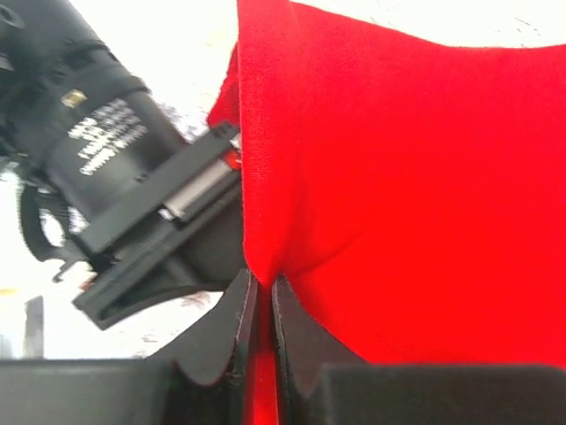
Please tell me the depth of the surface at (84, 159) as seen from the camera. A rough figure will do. approximately 17 cm
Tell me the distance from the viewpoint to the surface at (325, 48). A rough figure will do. approximately 19 cm
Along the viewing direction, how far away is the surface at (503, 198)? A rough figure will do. approximately 19 cm
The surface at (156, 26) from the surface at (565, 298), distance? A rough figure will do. approximately 25 cm
